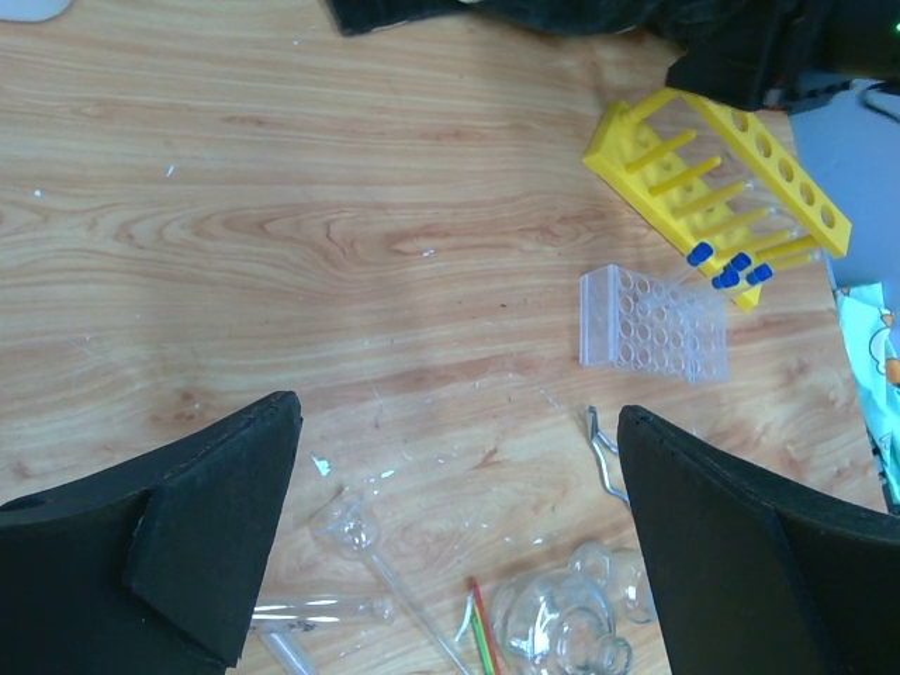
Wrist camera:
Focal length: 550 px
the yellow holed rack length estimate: 211 mm
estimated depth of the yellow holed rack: 477 mm
